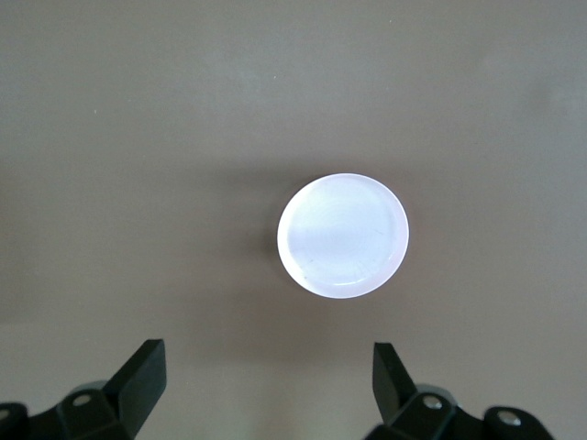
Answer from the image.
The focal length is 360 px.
Let me know whether the surface at 242,24 is farther from the camera than 20 cm. True or false?
Answer: true
Work out how far the surface at 282,135 is from the surface at 63,418. Answer in a sentence.
Answer: My estimate is 41.9 cm.
If I'm looking through this camera, how far away is the surface at 381,273? Tell me briefly.
Answer: Maybe 52.4 cm.
Let me know the depth of the surface at 135,123. Answer in a sentence.
Answer: That's 47.0 cm.
How far from the camera would you say the surface at 282,135 is? Tell me briefly.
Answer: Roughly 47.9 cm.
Which one is more in the foreground, the surface at 63,418 or the surface at 273,158? Tell me briefly.
Answer: Should be the surface at 63,418.
